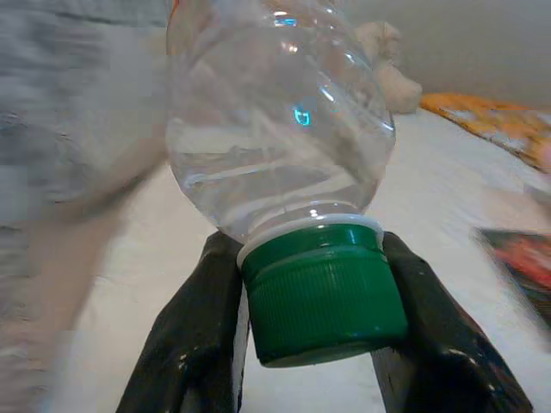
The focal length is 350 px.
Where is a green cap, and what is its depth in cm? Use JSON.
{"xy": [325, 303], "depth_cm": 5.9}
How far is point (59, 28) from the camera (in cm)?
36.4
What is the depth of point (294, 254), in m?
0.07
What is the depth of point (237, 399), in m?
0.07
